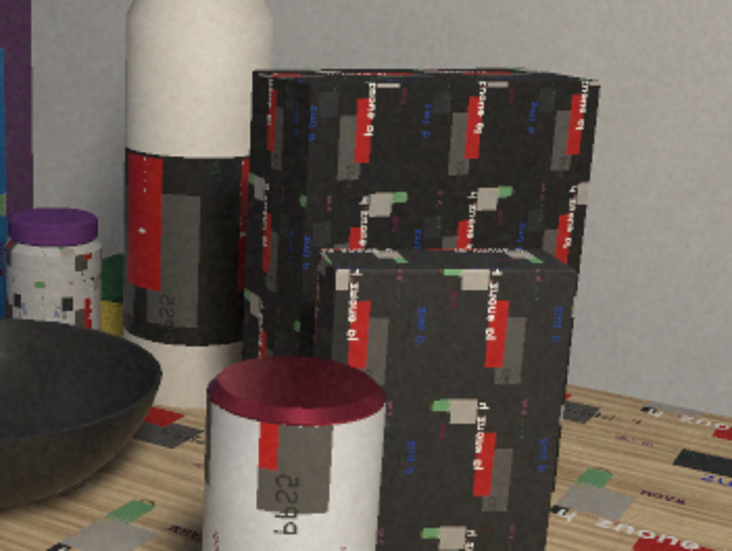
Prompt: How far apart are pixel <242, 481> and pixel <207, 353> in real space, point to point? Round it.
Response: They're about 33 cm apart.

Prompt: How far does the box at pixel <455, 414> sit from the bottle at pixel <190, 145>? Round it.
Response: Close to 28 cm.

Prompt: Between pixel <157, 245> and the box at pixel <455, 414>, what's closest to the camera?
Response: The closer one is the box at pixel <455, 414>.

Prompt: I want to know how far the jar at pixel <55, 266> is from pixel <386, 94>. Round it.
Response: Estimated: 32 cm.

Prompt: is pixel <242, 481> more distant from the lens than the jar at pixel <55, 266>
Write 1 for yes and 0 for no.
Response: 0

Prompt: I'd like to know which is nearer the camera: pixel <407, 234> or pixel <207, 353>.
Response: Pixel <407, 234> sits closer.

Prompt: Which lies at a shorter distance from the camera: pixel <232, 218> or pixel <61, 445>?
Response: Pixel <61, 445> is closer to the camera.

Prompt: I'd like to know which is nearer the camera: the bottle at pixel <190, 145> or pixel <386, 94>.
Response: Should be pixel <386, 94>.

